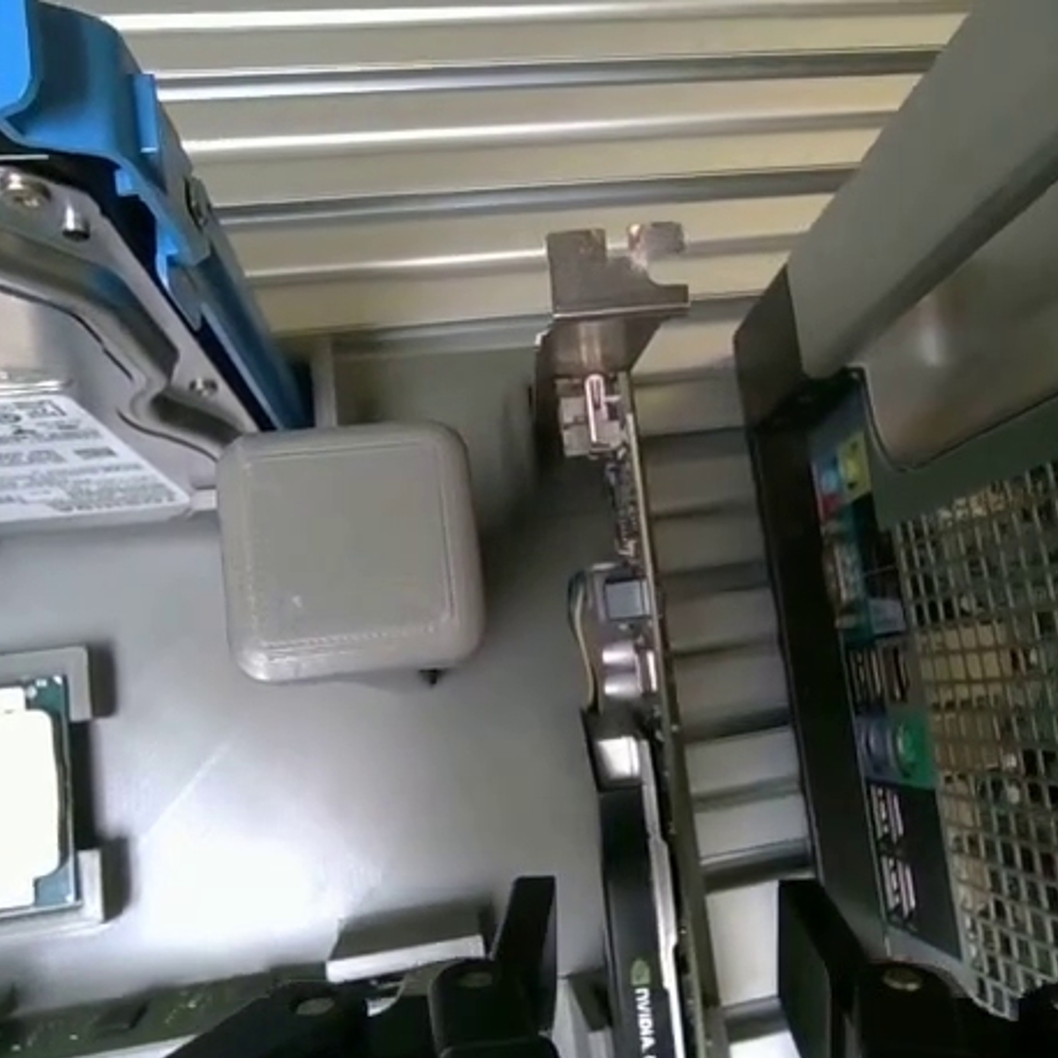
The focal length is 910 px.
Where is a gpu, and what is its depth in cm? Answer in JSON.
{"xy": [638, 696], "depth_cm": 16.6}
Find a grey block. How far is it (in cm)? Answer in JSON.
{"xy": [352, 557], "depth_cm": 10.1}
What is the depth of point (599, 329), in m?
0.128
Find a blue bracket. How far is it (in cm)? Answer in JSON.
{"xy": [68, 93], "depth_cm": 9.1}
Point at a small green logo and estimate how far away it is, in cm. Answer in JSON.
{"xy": [641, 973], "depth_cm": 16.0}
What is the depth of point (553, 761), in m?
0.237
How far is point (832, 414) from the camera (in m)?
0.231
